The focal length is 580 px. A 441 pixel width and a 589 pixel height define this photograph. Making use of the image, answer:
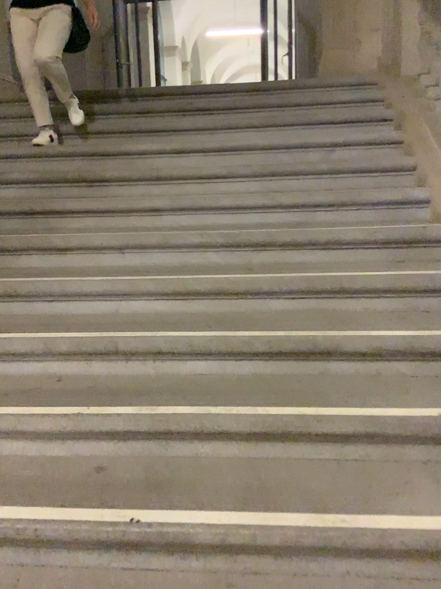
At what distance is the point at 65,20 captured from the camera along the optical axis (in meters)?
3.40

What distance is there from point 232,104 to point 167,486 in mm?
3058

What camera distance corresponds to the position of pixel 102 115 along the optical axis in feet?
13.1

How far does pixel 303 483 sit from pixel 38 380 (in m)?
1.01

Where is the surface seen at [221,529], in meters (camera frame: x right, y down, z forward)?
(0.00, 0.59, 1.47)

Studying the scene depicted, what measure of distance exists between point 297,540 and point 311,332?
81 cm

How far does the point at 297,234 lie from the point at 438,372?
95 centimetres

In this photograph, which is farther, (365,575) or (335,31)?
(335,31)

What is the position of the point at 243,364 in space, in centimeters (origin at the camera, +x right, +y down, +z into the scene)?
(8, 25, 203)

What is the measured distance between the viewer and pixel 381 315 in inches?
84.1

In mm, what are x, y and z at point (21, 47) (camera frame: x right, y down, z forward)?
(-1195, -1483, 3428)

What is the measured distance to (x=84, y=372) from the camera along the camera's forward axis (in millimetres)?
2064

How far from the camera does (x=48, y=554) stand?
59.9 inches

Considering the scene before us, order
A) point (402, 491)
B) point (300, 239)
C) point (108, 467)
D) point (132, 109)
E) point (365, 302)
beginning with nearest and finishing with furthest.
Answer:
point (402, 491)
point (108, 467)
point (365, 302)
point (300, 239)
point (132, 109)

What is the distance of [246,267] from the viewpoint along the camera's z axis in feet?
8.00

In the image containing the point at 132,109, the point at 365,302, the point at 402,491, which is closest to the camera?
the point at 402,491

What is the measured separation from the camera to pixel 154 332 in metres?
2.19

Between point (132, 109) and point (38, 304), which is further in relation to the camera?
point (132, 109)

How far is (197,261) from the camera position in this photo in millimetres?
2503

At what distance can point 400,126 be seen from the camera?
11.4 ft

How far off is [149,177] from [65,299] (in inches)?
44.1

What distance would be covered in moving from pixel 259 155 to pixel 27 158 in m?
1.40

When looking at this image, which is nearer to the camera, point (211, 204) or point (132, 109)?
point (211, 204)
